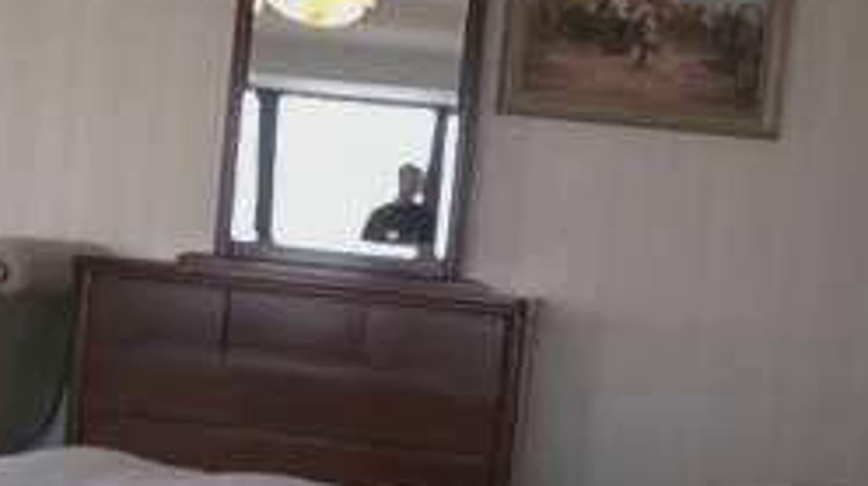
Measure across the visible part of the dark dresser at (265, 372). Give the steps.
Physical span ~ 111.1 cm
Endpoints: (76, 352), (514, 399)
Apparent span = sqrt((514 - 76)**2 + (399 - 352)**2) = 441 px
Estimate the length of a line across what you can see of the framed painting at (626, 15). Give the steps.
Physical span ~ 77.2 cm
Endpoints: (510, 5), (788, 31)
Apparent span = sqrt((788 - 510)**2 + (31 - 5)**2) = 279 px
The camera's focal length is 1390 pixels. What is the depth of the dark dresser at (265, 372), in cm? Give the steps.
Depth = focal length * physical span / apparent span = 1390 * 111.1 / 441 = 350.2 cm
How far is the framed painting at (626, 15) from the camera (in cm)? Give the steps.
Depth = focal length * physical span / apparent span = 1390 * 77.2 / 279 = 384.6 cm
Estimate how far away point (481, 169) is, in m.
3.860
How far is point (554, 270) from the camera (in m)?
3.871
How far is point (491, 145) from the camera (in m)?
3.856
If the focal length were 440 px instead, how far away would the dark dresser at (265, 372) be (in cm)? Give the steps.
Depth = focal length * physical span / apparent span = 440 * 111.1 / 441 = 110.8 cm
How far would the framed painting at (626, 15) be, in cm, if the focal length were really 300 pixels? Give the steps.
Depth = focal length * physical span / apparent span = 300 * 77.2 / 279 = 83.0 cm
